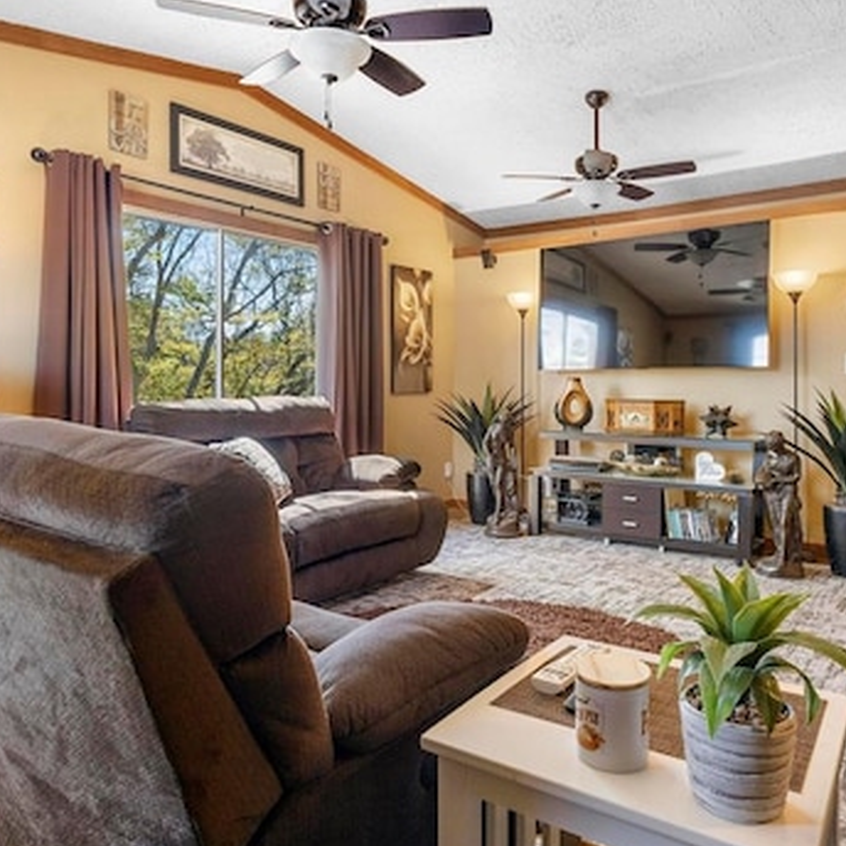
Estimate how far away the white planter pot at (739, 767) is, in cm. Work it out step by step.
Opposite edges: (680, 695), (778, 819)
True size ≈ 20.5 cm
Size in the image = sqrt((778 - 680)^2 + (819 - 695)^2) = 158 px
Focal length ≈ 690 px
Depth = focal length * true size / size in the image = 690 * 20.5 / 158 = 89.5 cm
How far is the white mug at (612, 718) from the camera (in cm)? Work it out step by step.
Opposite edges: (614, 649), (609, 773)
True size ≈ 18.4 cm
Size in the image = sqrt((614 - 609)^2 + (773 - 649)^2) = 124 px
Depth = focal length * true size / size in the image = 690 * 18.4 / 124 = 102.4 cm
